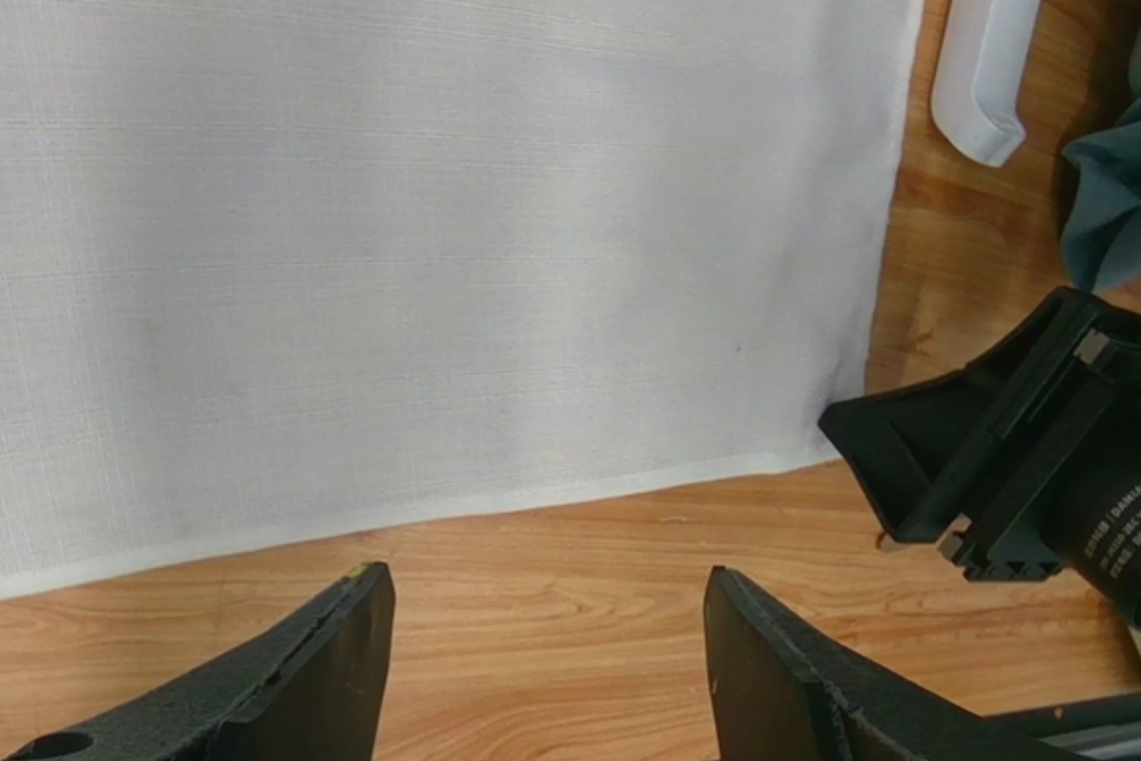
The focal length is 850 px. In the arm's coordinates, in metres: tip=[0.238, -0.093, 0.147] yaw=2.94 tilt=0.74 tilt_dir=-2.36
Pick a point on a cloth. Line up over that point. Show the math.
Cloth: pixel (203, 276)
Where the gripper would land: (346, 421)
Gap right in the image: about -0.039 m
Gap up in the image: about 0.046 m
Image right, in the arm's axes = (cos(yaw), sin(yaw)) = (cos(2.94), sin(2.94)) = (-0.980, 0.200)
Image up, in the arm's axes = (-sin(yaw), cos(yaw)) = (-0.200, -0.980)
Move = gap right * image right + gap up * image up = -0.039 * (-0.980, 0.200) + 0.046 * (-0.200, -0.980) = (0.029, -0.053) m
New position = tip + move = (0.238, -0.093) + (0.029, -0.053) = (0.267, -0.146) m
Length of the move = sqrt(0.029^2 + (-0.053)^2) = 0.060 m
Lined up already (within 0.02 m)? 0.060 >= 0.02, so no
